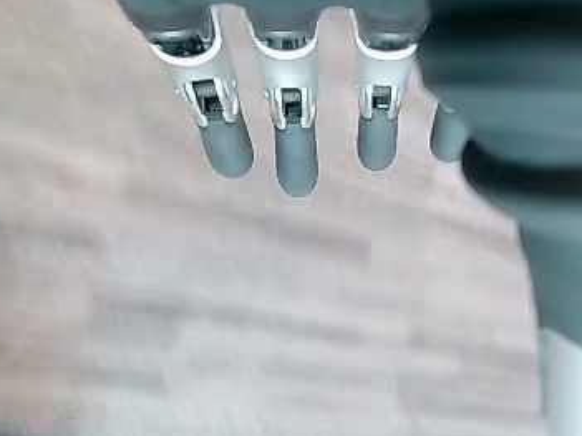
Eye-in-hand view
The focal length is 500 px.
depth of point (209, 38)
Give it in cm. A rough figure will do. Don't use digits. eleven centimetres
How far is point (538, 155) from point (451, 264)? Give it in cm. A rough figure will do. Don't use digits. sixty-seven centimetres
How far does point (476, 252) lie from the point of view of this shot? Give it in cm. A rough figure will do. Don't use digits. seventy-two centimetres
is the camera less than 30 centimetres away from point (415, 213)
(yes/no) no
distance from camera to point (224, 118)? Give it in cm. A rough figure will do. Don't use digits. fifteen centimetres
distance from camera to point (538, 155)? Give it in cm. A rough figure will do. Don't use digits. seven centimetres
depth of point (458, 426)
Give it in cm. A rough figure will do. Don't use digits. seventy-two centimetres
